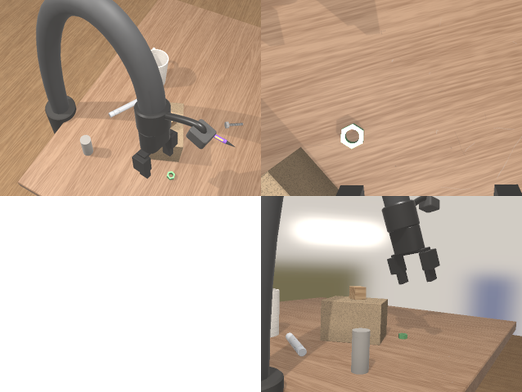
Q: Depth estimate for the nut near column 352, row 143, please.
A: 29.3 centimeters
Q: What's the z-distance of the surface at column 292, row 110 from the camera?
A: 30.0 centimeters
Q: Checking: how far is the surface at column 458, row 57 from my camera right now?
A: 30.4 centimeters
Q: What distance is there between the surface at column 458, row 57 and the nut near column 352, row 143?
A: 12.6 centimeters
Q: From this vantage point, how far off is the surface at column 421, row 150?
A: 30.5 centimeters
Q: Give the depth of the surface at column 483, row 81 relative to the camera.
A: 30.5 centimeters
